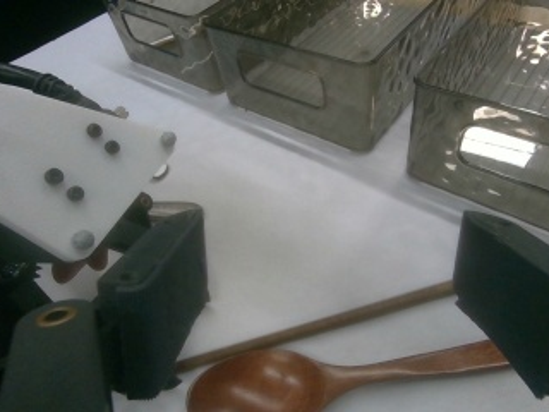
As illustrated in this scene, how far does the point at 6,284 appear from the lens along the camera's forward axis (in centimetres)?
14.1

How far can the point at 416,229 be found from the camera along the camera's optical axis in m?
0.235

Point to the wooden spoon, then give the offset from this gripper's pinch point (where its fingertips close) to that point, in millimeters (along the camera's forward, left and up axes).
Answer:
(311,381), offset (63, -2, -76)

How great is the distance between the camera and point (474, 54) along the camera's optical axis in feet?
0.925

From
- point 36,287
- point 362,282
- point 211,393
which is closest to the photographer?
point 36,287

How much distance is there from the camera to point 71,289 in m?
0.251

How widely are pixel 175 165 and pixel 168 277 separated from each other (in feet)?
0.822

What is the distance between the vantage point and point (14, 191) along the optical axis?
115 millimetres

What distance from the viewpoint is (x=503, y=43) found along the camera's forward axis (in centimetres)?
33.8

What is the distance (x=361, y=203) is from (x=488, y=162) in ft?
0.316

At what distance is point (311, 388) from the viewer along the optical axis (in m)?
0.173

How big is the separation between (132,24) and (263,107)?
0.616 feet

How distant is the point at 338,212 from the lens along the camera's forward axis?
10.01 inches

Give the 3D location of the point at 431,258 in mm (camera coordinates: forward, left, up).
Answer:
(220, -95, -32)

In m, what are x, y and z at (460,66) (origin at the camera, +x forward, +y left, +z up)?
(0.265, -0.137, 0.103)

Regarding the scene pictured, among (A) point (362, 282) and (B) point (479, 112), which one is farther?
(A) point (362, 282)

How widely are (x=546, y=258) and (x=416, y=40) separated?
23.7 cm

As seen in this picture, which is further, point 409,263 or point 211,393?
point 409,263
